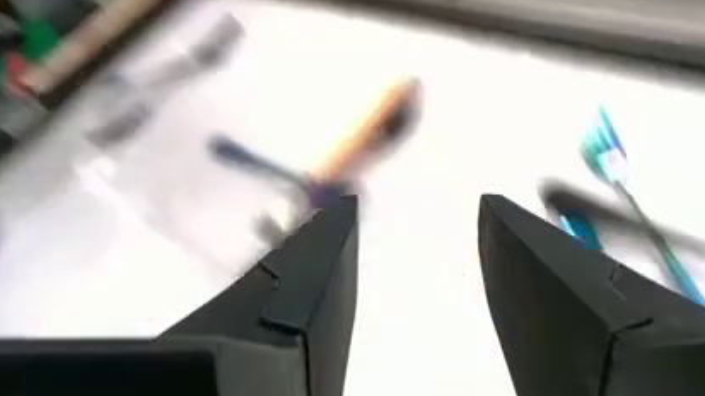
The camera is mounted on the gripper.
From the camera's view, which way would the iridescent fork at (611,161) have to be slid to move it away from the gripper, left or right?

right

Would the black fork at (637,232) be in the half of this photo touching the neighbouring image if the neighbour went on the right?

yes

